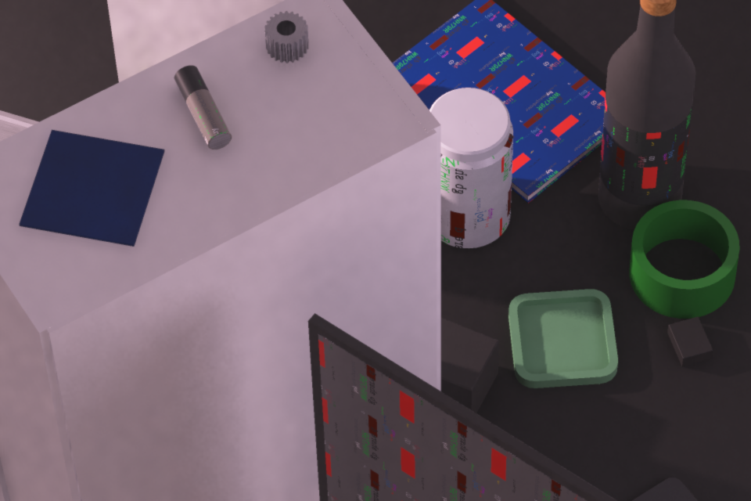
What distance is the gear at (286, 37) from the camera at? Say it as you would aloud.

Seven feet.

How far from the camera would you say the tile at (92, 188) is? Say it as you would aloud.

Seven feet.

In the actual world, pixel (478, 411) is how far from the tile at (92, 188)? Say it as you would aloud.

Two feet.

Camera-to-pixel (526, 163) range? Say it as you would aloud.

Nine feet.

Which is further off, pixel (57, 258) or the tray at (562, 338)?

The tray at (562, 338).

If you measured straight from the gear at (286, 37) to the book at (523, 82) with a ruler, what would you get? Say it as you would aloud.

Two feet.

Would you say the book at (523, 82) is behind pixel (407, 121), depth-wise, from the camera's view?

Yes.

